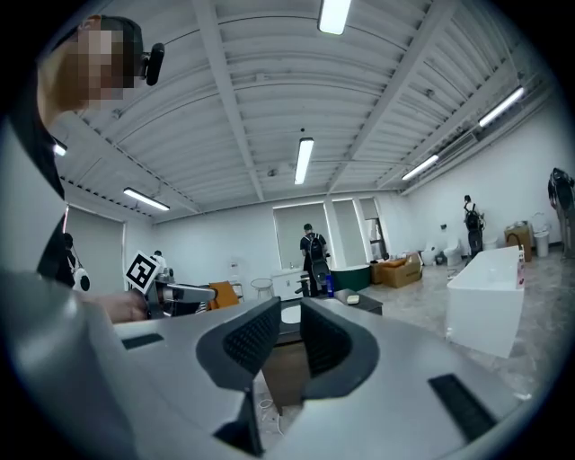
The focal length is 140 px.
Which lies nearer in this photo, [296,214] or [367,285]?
[367,285]

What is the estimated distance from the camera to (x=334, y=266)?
365.6cm

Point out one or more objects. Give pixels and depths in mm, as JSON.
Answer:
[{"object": "bottle", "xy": [330, 286], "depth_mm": 1067}]

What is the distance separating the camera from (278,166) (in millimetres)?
2165

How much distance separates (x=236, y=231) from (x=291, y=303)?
3.00 metres

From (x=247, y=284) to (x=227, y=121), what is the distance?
345.3 centimetres

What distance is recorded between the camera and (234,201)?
11.601 feet

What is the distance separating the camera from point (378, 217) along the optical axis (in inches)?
164.00

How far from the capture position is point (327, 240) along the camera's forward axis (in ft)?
12.56

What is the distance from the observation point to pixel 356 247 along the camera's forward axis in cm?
382.2

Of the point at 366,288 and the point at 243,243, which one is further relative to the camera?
the point at 243,243

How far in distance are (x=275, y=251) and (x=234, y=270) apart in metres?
1.19

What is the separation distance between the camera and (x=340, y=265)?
359.2cm

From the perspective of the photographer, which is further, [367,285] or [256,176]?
[367,285]

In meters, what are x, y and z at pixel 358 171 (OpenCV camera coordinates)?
(1.773, -1.553, 3.152)

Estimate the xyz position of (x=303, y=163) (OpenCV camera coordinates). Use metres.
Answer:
(0.218, -1.100, 2.095)

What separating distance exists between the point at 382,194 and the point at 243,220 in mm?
4628

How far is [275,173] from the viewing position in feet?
7.21
